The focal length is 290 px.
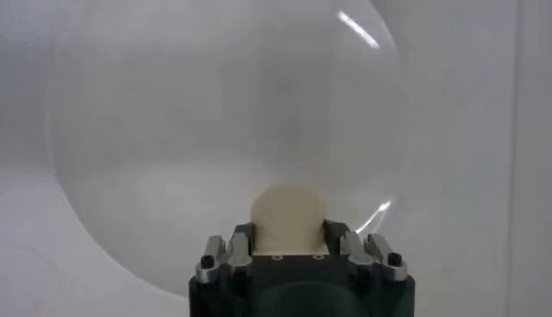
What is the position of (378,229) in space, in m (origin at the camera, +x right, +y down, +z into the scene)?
(0.108, 0.071, 0.306)

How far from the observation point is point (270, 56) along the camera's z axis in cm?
26.5

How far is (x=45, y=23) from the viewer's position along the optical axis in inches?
8.98

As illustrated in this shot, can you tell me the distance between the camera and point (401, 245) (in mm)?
322

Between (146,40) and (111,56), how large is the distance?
0.100 feet

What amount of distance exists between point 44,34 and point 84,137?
8.9cm

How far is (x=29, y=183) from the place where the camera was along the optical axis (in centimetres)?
23.4

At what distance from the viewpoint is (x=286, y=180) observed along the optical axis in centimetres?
27.9

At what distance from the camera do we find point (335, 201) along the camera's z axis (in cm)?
29.2

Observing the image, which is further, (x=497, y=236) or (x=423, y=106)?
(x=497, y=236)

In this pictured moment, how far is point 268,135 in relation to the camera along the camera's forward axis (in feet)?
0.894

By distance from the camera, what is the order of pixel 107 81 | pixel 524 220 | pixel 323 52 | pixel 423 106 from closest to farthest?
pixel 107 81 → pixel 323 52 → pixel 423 106 → pixel 524 220

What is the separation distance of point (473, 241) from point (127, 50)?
0.430 metres

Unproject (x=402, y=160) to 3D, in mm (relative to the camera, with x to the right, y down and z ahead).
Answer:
(133, -3, 303)

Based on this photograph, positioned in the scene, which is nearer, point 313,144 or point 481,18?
point 313,144

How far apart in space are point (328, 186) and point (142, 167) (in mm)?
176

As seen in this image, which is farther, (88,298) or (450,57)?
(450,57)

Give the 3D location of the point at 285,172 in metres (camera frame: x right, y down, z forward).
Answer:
(0.007, 0.009, 0.279)

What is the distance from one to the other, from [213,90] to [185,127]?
0.137 feet

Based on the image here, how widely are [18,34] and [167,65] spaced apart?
4.50 inches

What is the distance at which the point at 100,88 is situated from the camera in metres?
0.230

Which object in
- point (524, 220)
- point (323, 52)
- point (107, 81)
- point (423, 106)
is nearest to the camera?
point (107, 81)

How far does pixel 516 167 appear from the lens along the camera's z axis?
0.348 m
